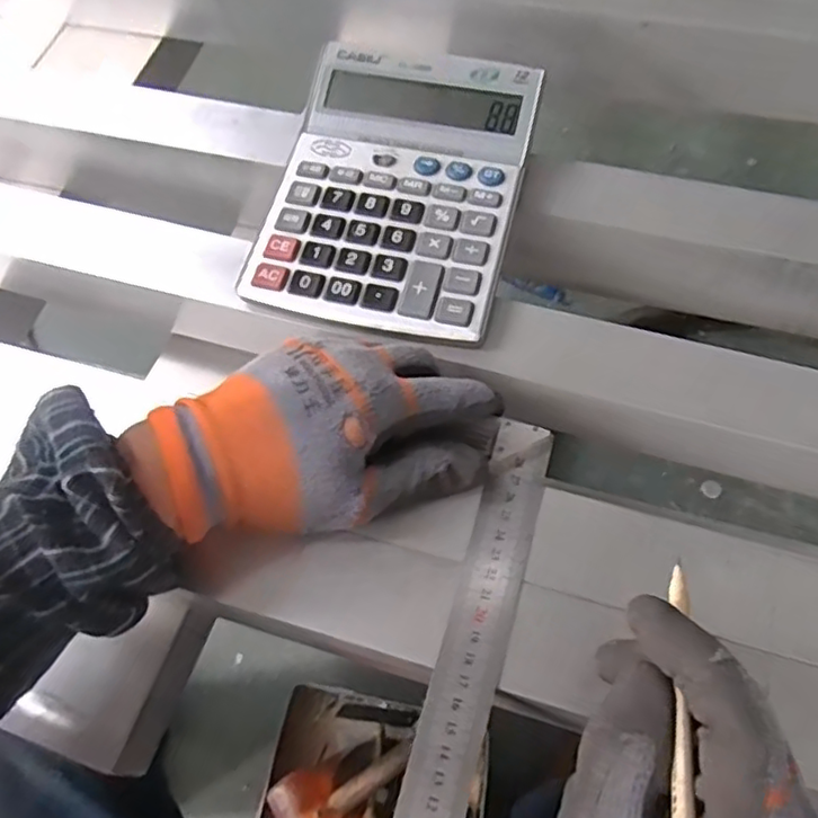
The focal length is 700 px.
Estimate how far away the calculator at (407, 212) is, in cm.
43.0
